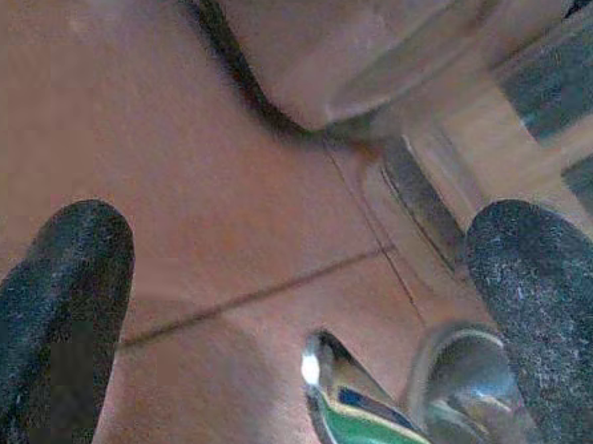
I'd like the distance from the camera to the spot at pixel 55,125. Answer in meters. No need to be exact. 0.13 m
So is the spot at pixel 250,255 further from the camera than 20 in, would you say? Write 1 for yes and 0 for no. 0
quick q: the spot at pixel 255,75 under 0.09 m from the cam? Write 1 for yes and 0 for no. 0
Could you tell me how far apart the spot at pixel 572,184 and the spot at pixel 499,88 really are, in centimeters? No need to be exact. 6 cm
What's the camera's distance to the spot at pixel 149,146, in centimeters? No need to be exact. 16 cm
